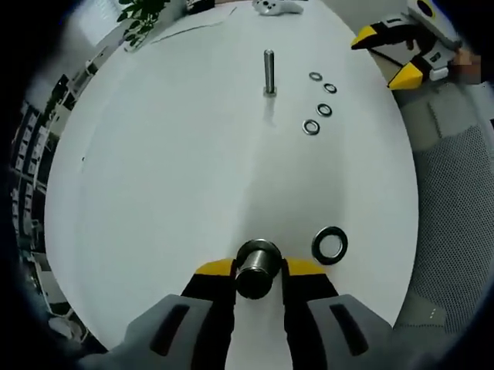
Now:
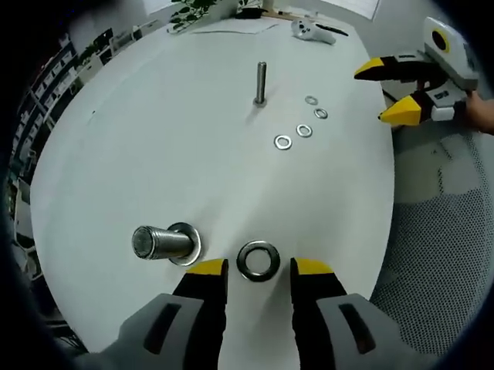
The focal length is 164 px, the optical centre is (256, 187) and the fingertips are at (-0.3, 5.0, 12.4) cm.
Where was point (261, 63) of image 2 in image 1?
[267, 52]
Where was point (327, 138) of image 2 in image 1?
[348, 112]
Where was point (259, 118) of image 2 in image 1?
[277, 108]
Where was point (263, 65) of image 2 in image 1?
[270, 53]
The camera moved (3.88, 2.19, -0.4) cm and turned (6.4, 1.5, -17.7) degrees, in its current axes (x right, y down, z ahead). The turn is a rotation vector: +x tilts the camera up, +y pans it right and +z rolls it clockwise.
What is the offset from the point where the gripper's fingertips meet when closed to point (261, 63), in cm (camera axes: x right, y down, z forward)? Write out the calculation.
Match in image 1: (267, 52)
Lens distortion: too large to triangulate
Depth ≈ 13.2 cm
Right of the camera ≈ 0.4 cm
Down from the camera ≈ -12.7 cm
From the fingertips = (right, down, depth) − fingertips = (0.4, -12.7, 13.2) − (-0.3, 5.0, 12.4) = (0.7, -17.7, 0.8) cm
Would the fingertips close on that exact spot? no
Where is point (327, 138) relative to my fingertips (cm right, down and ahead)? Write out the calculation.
Match in image 1: (348, 112)
Lens distortion: too large to triangulate
Depth ≈ 17.3 cm
Right of the camera ≈ 8.3 cm
Down from the camera ≈ -5.8 cm
From the fingertips = (right, down, depth) − fingertips = (8.3, -5.8, 17.3) − (-0.3, 5.0, 12.4) = (8.6, -10.8, 4.9) cm
Would the fingertips close on that exact spot? no
